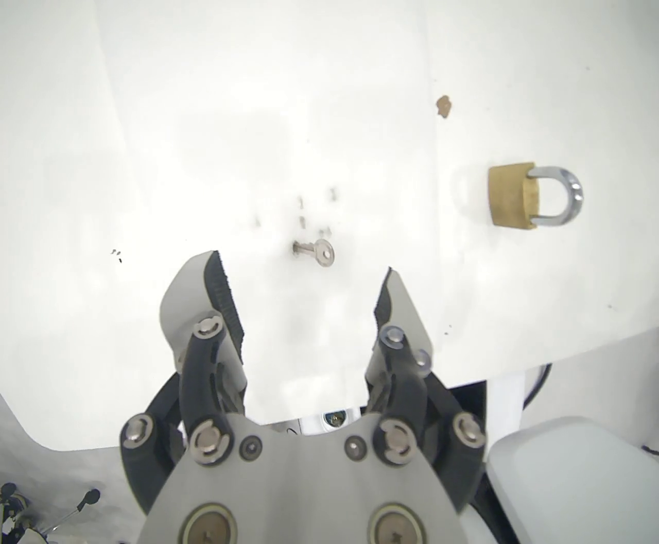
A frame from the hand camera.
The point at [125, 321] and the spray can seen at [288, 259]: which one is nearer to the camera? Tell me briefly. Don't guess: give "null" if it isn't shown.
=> null
Give the pixel coordinates of a silver shackle. Don't guess: give "null" if it isn't shown.
=> [575, 197]
Can the camera see the white desk right now? Write 1 for yes and 0 for no.
=> 1
